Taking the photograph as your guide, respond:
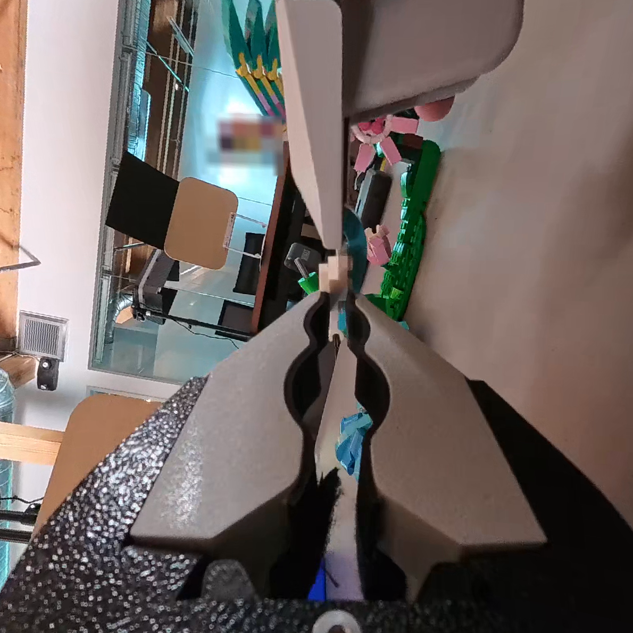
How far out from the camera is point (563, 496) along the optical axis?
0.221ft

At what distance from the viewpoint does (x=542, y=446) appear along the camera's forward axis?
0.077 meters

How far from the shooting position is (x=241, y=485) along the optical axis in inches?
2.78

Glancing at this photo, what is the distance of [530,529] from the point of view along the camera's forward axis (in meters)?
0.063

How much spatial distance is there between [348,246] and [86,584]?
0.374 ft

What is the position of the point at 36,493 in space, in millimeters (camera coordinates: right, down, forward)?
(-2833, 1812, 4369)

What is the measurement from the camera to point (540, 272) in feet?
0.506

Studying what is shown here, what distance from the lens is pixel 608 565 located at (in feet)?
0.188

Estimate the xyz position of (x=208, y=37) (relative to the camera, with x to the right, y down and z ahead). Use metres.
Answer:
(-0.876, -2.268, 3.697)

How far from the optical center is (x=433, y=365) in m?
0.098

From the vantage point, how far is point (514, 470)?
72mm

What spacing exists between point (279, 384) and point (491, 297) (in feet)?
0.423

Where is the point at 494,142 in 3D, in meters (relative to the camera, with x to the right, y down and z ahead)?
(0.091, -0.088, 0.220)

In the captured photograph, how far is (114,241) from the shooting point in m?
4.063

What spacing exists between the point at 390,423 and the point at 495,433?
20mm
